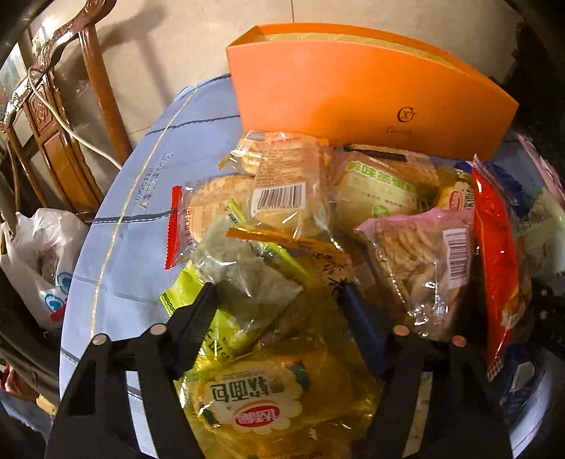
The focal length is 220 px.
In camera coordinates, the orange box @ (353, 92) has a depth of 0.160 meters.
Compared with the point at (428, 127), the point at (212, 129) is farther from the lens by 0.082 meters.
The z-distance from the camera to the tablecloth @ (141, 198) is 0.212 meters.
